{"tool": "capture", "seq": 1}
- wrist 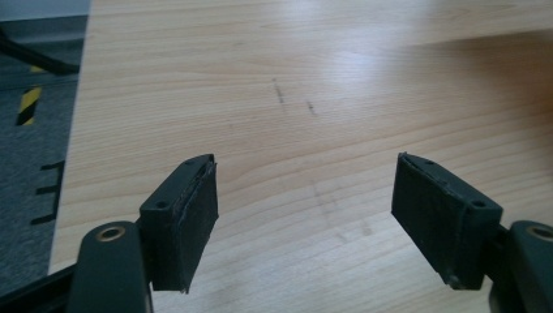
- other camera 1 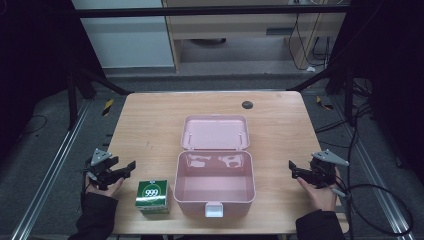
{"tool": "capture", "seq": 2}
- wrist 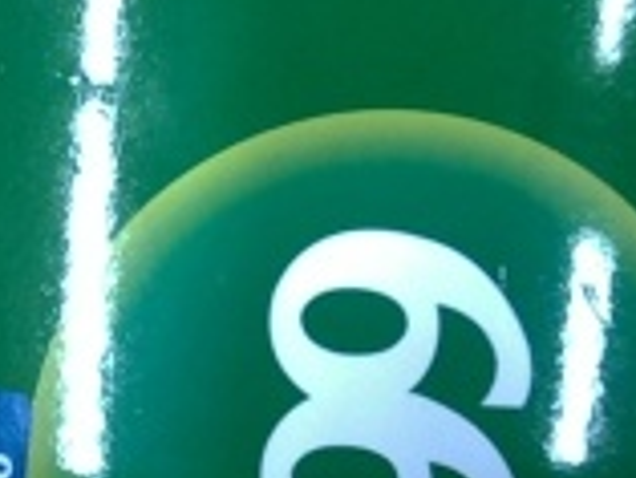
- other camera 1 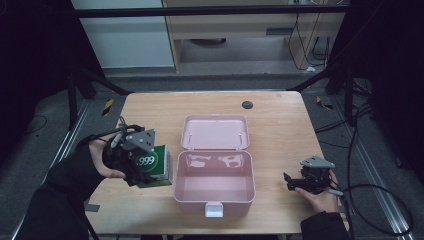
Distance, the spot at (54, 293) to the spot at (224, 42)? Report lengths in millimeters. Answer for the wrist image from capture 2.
24 mm

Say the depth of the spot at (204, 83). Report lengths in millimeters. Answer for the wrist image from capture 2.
71 mm

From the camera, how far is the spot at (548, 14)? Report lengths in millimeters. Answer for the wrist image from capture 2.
73 mm

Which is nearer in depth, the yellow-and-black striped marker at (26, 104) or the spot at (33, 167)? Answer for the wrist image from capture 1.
The spot at (33, 167)

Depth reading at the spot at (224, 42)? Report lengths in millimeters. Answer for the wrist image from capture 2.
71 mm

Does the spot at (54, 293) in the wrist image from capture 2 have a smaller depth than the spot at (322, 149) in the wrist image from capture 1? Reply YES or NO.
YES

